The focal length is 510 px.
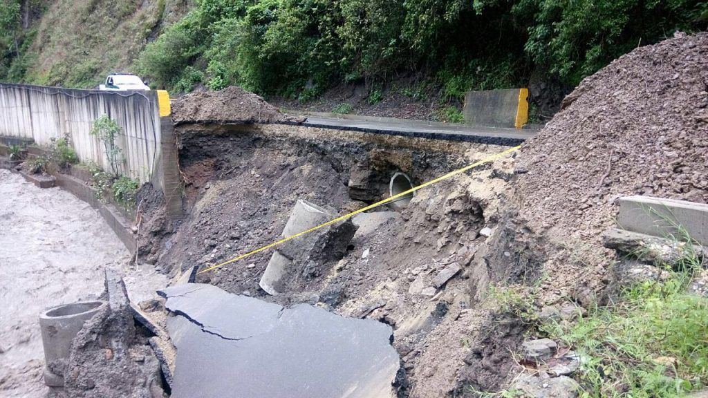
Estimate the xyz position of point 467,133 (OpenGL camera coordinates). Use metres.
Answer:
(1.44, 0.83, -6.43)

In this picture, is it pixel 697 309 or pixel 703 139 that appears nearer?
pixel 697 309

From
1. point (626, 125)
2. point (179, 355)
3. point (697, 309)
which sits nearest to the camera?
point (697, 309)

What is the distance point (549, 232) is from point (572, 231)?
0.16 metres

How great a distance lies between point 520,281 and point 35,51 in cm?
3891

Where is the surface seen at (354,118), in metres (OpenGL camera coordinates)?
(0.01, 2.09, -13.10)

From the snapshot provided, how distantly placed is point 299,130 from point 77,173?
7568 millimetres

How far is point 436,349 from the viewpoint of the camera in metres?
3.47

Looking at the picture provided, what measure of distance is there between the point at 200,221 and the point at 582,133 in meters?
6.24

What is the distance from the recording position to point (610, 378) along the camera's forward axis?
7.48ft

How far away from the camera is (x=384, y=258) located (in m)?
5.58

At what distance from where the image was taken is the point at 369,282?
208 inches

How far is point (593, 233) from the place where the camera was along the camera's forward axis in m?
3.22

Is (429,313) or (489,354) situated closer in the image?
(489,354)

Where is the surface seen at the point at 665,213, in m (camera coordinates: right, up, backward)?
(1.74, -0.08, -2.83)

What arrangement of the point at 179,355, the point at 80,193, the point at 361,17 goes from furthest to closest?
1. the point at 361,17
2. the point at 80,193
3. the point at 179,355

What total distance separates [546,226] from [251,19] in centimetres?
1647

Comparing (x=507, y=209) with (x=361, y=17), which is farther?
(x=361, y=17)

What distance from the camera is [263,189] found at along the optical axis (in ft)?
27.4

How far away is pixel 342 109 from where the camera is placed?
15414 mm

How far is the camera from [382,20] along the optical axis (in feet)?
44.6

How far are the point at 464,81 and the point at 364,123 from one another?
12.9 ft

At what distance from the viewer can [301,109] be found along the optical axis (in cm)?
1705
